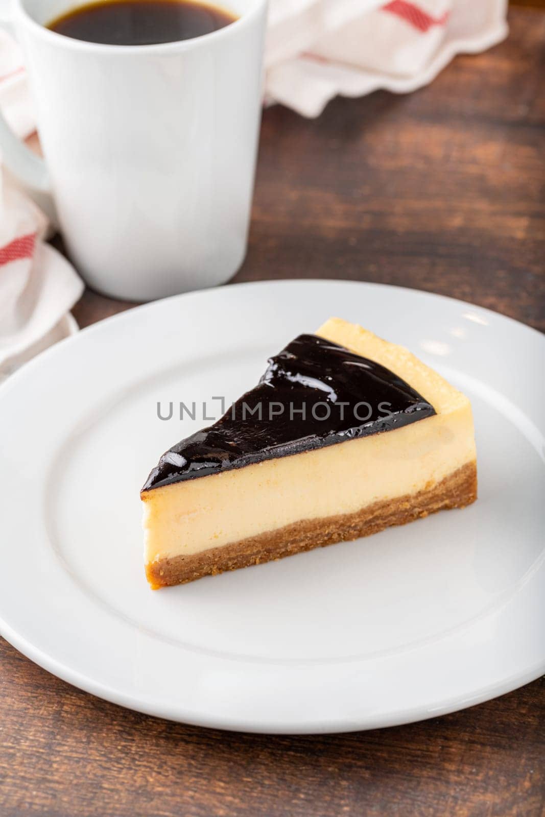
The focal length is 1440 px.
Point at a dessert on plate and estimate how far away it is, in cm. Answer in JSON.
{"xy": [310, 457], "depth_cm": 45.9}
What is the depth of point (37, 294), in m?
0.55
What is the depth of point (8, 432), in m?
0.48
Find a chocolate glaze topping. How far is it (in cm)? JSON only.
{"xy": [297, 411], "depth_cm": 46.0}
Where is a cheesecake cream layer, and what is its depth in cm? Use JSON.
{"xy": [318, 468], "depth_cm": 46.2}
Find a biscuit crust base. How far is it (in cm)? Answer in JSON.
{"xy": [317, 532], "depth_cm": 46.9}
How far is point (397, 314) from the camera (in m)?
0.53
